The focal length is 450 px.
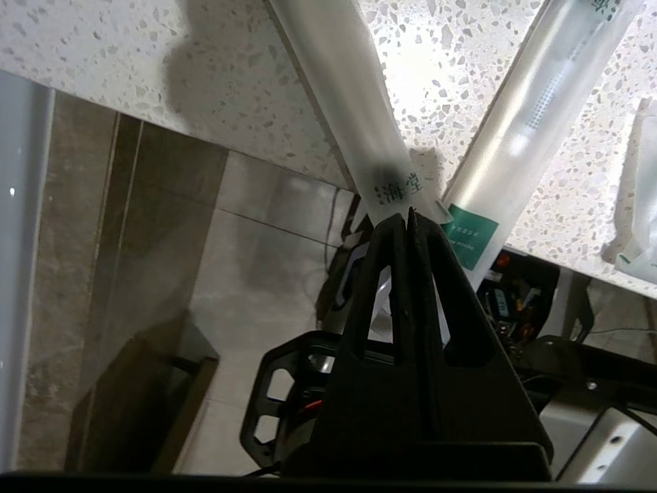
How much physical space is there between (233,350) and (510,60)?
1.242 m

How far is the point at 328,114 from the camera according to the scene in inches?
8.11

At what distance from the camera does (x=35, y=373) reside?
1.963 feet

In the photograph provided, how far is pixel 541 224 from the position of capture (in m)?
0.226

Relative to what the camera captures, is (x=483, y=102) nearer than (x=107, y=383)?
Yes

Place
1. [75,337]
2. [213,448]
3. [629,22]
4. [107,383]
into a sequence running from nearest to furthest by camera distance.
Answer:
[629,22] → [75,337] → [107,383] → [213,448]

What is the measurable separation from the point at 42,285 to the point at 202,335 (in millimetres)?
785

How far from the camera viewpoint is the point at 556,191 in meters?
0.219

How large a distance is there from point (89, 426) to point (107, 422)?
99 millimetres

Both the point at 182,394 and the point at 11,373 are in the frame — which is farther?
the point at 182,394

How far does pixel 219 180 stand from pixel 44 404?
608 millimetres

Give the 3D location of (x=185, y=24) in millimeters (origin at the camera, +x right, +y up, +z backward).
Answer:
(-61, 96, -199)

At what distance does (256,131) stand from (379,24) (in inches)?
2.90

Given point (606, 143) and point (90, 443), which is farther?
point (90, 443)

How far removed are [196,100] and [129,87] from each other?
3.0 cm

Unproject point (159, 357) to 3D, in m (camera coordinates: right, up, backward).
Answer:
(-0.401, -0.266, -1.095)

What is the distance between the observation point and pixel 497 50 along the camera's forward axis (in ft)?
0.643

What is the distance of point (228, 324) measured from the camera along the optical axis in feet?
4.214

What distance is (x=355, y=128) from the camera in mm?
202

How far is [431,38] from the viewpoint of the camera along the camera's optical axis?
7.71 inches

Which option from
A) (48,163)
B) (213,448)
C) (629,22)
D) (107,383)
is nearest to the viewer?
(629,22)

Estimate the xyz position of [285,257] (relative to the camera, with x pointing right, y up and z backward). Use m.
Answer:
(-0.113, -0.030, -1.196)

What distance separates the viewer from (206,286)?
4.066ft
